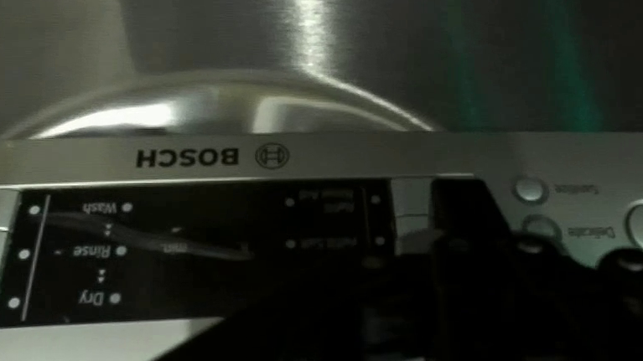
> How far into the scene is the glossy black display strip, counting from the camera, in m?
Roughly 0.192 metres.
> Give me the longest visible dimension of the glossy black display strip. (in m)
Roughly 0.118 metres.
